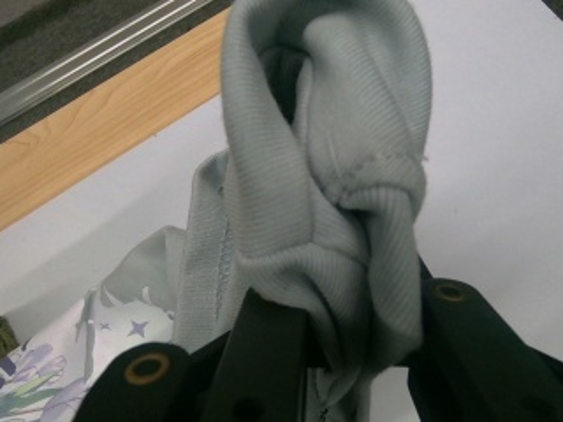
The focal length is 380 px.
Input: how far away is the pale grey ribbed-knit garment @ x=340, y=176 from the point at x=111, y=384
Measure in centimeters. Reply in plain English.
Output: The estimated distance from the pale grey ribbed-knit garment @ x=340, y=176 to the point at x=111, y=384 is 5.0cm.
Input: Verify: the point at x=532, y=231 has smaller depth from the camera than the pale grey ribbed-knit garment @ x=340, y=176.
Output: No.
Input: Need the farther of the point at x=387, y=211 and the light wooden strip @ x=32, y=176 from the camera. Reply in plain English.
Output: Of the point at x=387, y=211 and the light wooden strip @ x=32, y=176, the more distant from the viewpoint is the light wooden strip @ x=32, y=176.
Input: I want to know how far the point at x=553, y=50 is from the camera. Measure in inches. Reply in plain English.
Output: The depth of the point at x=553, y=50 is 14.5in.
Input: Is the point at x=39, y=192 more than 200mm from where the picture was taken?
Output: Yes.
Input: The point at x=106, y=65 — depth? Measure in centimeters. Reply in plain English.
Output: The point at x=106, y=65 has a depth from the camera of 113.2cm.
